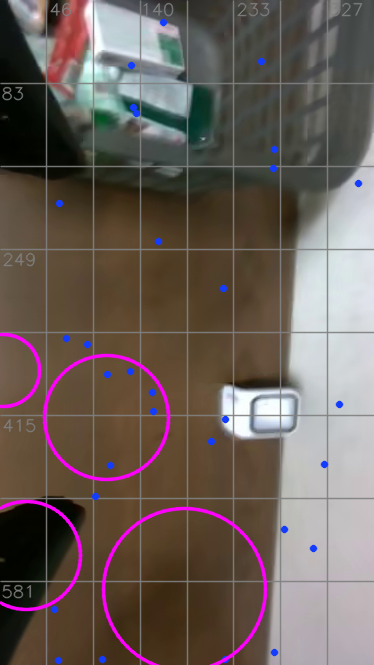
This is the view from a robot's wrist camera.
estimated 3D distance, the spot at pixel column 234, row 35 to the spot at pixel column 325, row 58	17 cm
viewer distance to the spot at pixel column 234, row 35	43 cm
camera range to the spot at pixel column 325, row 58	33 cm
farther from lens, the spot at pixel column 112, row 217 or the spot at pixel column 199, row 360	the spot at pixel column 199, row 360
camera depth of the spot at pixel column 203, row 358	61 cm
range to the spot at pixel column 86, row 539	57 cm
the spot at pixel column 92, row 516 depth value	57 cm
